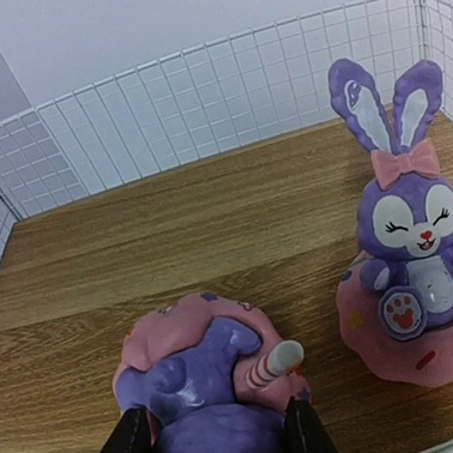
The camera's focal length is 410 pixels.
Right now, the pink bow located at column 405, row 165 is 93 mm from the gripper tips.
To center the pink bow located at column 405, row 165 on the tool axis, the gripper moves 60 mm to the right and 50 mm up.
